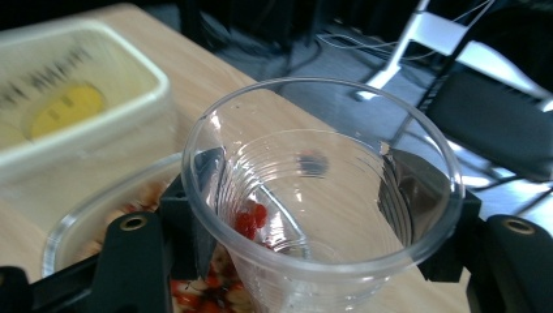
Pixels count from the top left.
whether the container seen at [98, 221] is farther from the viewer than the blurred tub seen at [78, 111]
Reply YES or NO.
NO
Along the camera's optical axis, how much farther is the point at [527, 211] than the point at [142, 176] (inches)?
24.7
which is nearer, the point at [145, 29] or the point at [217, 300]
point at [217, 300]
